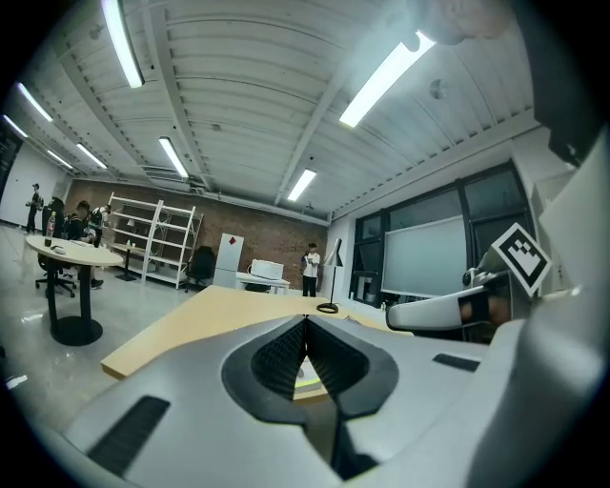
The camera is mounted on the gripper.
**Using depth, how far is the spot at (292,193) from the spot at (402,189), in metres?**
2.18

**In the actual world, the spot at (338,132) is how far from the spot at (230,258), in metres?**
3.26

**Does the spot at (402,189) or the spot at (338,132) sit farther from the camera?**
spot at (402,189)

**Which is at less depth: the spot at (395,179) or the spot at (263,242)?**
spot at (395,179)

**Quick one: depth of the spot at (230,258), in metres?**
3.15

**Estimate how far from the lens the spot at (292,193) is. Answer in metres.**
2.98

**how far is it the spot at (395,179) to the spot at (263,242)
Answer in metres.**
3.58

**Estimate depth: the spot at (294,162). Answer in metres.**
2.25

